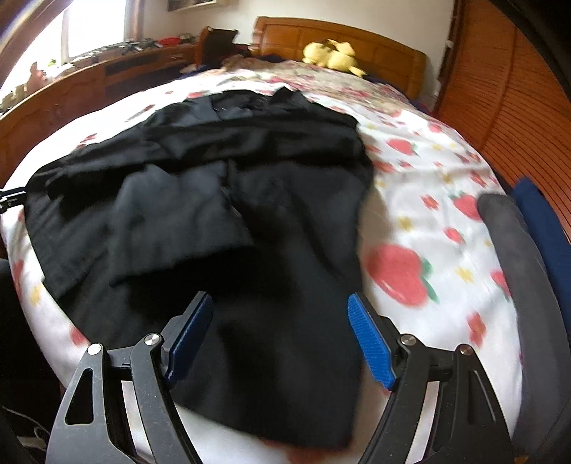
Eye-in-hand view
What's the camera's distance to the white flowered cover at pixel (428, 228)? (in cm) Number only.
23.4
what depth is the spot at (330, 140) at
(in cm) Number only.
31.2
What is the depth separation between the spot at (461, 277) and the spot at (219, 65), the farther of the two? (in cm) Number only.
89.9
